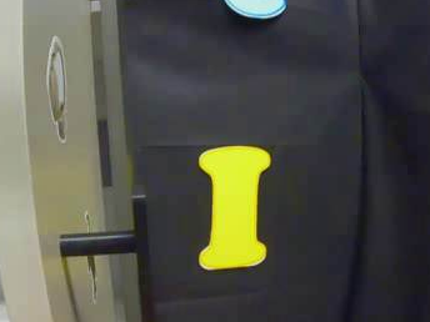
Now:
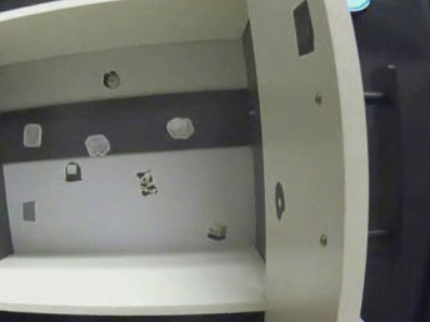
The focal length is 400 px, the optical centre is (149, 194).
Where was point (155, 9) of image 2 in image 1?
out of view
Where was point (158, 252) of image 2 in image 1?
hidden
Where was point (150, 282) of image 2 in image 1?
out of view
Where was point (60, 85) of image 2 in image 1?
out of view
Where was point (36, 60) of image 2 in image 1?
out of view
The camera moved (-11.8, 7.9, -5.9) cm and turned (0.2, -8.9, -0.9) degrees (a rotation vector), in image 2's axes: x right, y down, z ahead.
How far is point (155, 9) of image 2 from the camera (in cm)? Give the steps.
Same point in image 1: out of view, so can't triangulate
Estimated depth ≈ 51.4 cm
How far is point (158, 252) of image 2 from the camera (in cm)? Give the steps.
Same point in image 1: hidden, so can't triangulate
Estimated depth ≈ 70.0 cm
